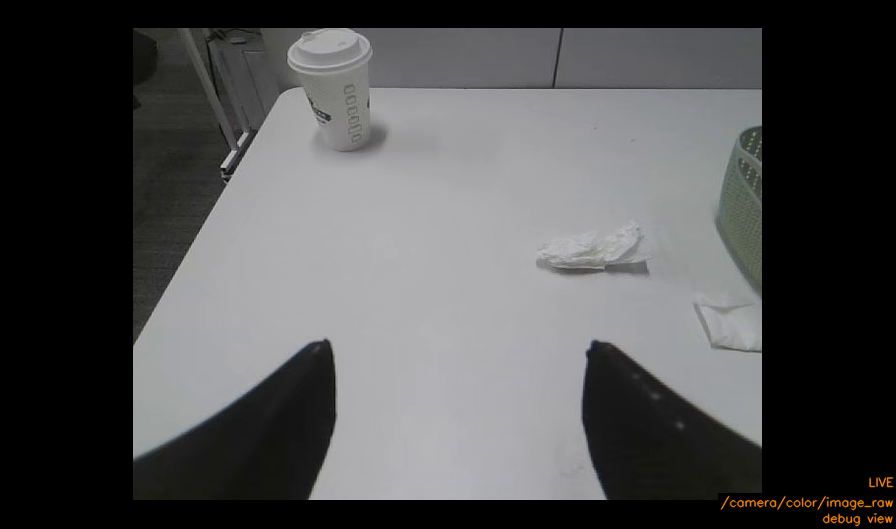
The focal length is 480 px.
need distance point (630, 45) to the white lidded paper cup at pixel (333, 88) 41.0 cm
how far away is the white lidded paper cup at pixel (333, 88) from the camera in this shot Its depth is about 52.0 cm.
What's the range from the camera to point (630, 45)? 66.0 cm, roughly.
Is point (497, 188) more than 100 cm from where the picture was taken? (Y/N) N
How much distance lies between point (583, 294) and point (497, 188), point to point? Straight line: 16.7 cm.
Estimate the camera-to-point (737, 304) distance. Approximately 42.0 cm.
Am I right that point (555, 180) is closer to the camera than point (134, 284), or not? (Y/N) Y
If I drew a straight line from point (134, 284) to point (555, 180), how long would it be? Somewhere around 125.5 cm.
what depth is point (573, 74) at Approximately 69.1 cm.
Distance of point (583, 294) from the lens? It's about 43.5 cm away.
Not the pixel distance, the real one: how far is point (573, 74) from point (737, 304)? It comes to 40.8 cm.
